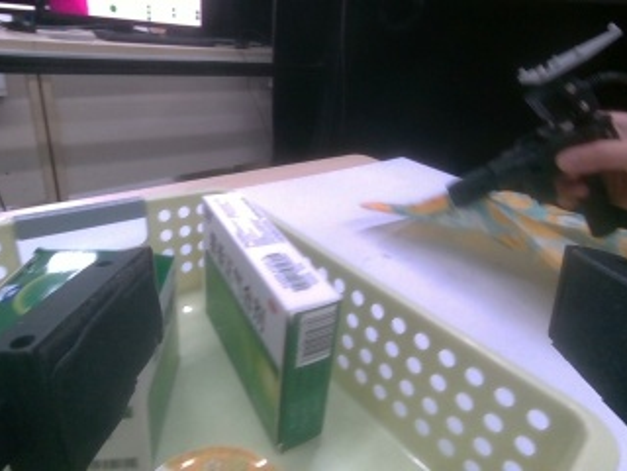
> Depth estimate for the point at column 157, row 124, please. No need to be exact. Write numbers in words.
sixty-four inches
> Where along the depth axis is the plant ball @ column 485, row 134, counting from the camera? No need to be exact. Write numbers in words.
not in this picture
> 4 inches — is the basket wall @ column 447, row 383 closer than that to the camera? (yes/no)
no
